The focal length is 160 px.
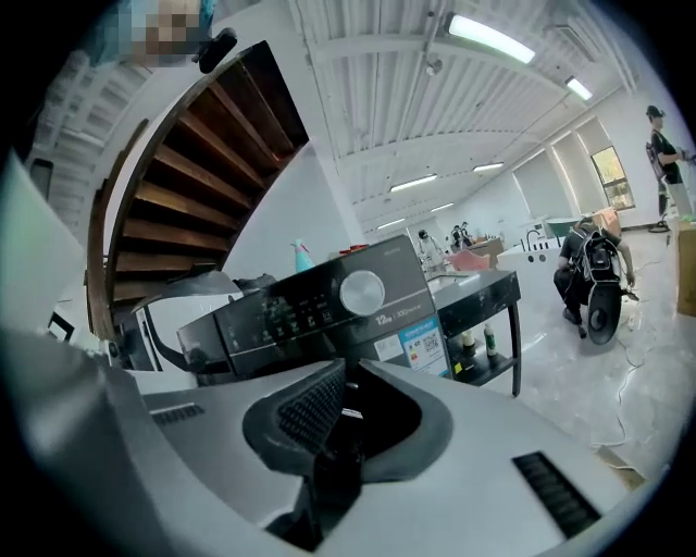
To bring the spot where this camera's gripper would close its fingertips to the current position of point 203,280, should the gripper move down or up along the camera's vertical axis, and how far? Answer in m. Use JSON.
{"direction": "up", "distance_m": 0.049}

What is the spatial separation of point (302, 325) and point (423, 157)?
3885 mm

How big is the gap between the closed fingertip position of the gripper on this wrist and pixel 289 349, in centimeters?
17.9

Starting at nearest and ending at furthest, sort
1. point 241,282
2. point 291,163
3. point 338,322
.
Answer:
point 338,322 < point 241,282 < point 291,163

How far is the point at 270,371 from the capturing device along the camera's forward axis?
0.818 ft

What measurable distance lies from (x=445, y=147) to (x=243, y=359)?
13.614 feet

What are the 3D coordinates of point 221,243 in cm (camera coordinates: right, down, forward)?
(-144.7, -40.4, 152.1)

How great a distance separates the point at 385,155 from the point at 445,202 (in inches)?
157.82

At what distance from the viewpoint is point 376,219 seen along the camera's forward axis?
5.421 metres

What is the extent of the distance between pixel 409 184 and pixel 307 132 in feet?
8.691

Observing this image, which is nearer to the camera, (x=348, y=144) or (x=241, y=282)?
(x=241, y=282)

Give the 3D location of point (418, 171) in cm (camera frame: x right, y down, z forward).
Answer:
(155.5, -251.6, 325.1)

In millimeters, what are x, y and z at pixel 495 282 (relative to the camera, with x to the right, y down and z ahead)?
(663, 14, 611)

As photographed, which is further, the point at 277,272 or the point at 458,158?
the point at 458,158

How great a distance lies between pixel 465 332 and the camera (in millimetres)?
1000

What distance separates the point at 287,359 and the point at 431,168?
4520mm

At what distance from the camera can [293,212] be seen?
1.680m

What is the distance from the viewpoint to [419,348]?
0.786 ft

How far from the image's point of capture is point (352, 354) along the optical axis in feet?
0.790

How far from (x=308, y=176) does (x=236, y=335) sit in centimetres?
194.6

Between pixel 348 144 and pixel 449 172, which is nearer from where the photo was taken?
pixel 348 144

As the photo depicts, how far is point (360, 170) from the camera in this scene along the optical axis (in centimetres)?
270.4

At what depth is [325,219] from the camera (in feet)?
5.640

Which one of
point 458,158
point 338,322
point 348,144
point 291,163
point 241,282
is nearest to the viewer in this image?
point 338,322

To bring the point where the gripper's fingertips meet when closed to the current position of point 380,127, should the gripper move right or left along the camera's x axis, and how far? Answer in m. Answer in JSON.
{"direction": "right", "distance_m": 0.412}

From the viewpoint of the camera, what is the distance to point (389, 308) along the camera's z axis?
243mm

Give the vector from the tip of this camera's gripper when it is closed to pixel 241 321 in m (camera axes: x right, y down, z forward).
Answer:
(-0.186, 0.022, 0.147)
